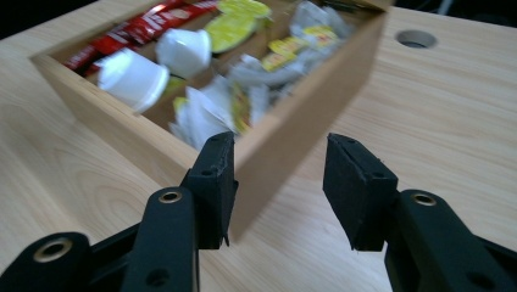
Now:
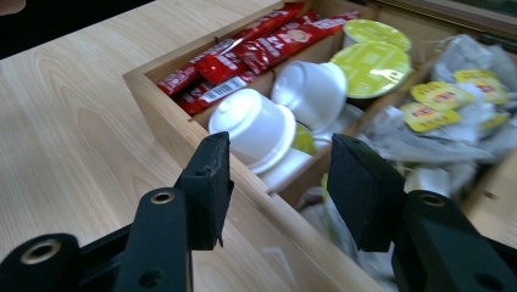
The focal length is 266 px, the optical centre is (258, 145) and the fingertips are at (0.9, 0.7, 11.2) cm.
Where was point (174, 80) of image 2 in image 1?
[76, 58]
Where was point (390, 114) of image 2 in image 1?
[245, 61]
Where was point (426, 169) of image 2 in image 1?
[255, 87]
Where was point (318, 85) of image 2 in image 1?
[187, 45]
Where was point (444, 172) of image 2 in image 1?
[266, 87]
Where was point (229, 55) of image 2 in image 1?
[121, 33]
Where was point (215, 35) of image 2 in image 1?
[114, 22]
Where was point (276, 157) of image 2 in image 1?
[151, 97]
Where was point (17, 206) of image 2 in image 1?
out of view
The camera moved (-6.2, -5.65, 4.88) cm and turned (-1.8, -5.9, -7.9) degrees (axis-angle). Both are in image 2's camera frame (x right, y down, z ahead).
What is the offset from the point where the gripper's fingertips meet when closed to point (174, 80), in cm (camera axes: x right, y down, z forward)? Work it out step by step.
Same point in image 1: (76, 58)
Lens distortion: small
Corrected for the turn = (76, 58) rotated by (1.8, 5.9, 7.9) degrees = (125, 33)
Shift in x = 125 − 174 = -49 px
Pixels from centre = 125 − 258 = -133 px
Depth = (focal length × move right − pixels from centre × move ahead) / shift = (266 × (-6.2) − (-133) × 4.88) / (-49) = (-1649.2 − (-649.04)) / (-49) = -1000.16 / (-49) = 20.4 cm
Right of the camera = (x − centre x) × depth / focal length = (174 − 258) × 20.4 / 266 = -6.4 cm
Down from the camera = (y − centre y) × depth / focal length = (80 − 145) × 20.4 / 266 = -5.0 cm
Offset = (right, down, depth) − fingertips = (-6.4, -5.0, 20.4) − (0.9, 0.7, 11.2) = (-7.3, -5.7, 9.2) cm
Between the fingers? no
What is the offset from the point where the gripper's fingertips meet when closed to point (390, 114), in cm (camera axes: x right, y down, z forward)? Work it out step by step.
Same point in image 1: (245, 61)
Lens distortion: small
Corrected for the turn = (245, 61) rotated by (1.8, 5.9, 7.9) degrees = (285, 52)
Shift in x = 285 − 390 = -105 px
Pixels from centre = 285 − 258 = 27 px
Depth = (focal length × move right − pixels from centre × move ahead) / shift = (266 × (-6.2) − 27 × 4.88) / (-105) = (-1649.2 − 131.76) / (-105) = -1780.96 / (-105) = 17.0 cm
Right of the camera = (x − centre x) × depth / focal length = (390 − 258) × 17.0 / 266 = 8.4 cm
Down from the camera = (y − centre y) × depth / focal length = (114 − 145) × 17.0 / 266 = -2.0 cm
Offset = (right, down, depth) − fingertips = (8.4, -2.0, 17.0) − (0.9, 0.7, 11.2) = (7.5, -2.7, 5.8) cm
Between the fingers? no
